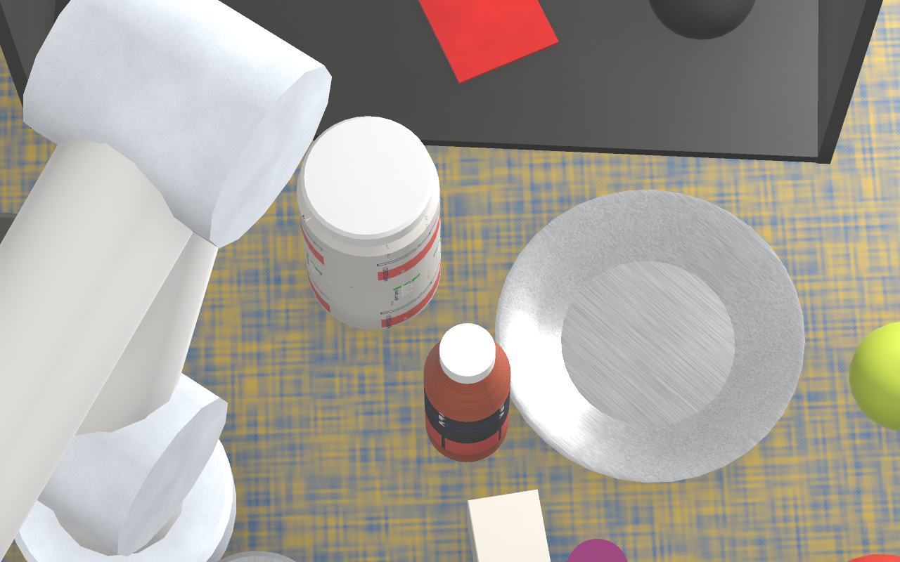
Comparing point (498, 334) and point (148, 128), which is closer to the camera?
point (148, 128)

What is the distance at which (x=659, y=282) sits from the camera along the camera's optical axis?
166.8 centimetres

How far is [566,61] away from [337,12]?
142mm

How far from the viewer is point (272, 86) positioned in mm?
1259

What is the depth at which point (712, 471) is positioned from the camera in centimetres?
163.2

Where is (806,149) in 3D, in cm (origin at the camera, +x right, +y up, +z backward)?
(21.2, 7.8, -169.1)

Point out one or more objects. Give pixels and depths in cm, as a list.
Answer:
- bottle [467,394]: 153.6 cm

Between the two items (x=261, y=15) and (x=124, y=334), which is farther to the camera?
(x=261, y=15)

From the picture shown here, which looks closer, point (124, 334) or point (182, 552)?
point (124, 334)

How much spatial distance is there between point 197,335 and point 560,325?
212mm

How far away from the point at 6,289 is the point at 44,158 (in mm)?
424

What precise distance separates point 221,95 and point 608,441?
17.81 inches

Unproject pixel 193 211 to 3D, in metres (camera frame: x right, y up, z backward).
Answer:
(-0.115, 0.031, -1.272)

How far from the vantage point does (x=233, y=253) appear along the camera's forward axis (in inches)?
66.10

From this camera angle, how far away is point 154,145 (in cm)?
126.3

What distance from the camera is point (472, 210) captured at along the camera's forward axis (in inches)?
66.45

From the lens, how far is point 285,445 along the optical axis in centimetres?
163.8

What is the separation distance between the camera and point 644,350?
1653mm
